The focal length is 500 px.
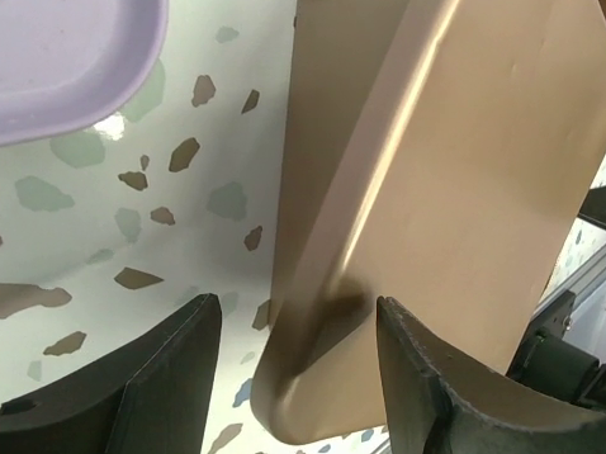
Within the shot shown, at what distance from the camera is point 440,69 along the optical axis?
125 millimetres

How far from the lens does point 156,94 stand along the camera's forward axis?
15.9cm

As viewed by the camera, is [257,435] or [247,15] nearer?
[247,15]

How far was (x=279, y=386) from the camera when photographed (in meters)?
0.139

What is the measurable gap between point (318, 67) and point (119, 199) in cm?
8.2

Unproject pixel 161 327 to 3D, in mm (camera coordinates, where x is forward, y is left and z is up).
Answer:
(114, 32, -23)

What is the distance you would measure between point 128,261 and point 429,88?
0.378ft

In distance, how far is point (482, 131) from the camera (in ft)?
0.496

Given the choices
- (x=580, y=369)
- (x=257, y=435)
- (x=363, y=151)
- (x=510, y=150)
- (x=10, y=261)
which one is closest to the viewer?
(x=363, y=151)

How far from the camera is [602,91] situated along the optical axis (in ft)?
0.668

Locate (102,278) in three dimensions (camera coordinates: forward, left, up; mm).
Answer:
(170, 68, -17)

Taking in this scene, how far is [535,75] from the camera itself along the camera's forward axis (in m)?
0.160

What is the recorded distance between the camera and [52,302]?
0.531ft

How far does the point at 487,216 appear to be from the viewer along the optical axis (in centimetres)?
17.7

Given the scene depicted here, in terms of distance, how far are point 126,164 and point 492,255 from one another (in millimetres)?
140

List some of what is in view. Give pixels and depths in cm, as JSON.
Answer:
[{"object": "lid", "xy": [468, 142], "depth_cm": 14.8}]

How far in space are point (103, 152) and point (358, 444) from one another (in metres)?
0.279

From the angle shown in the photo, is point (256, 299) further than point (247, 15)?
Yes
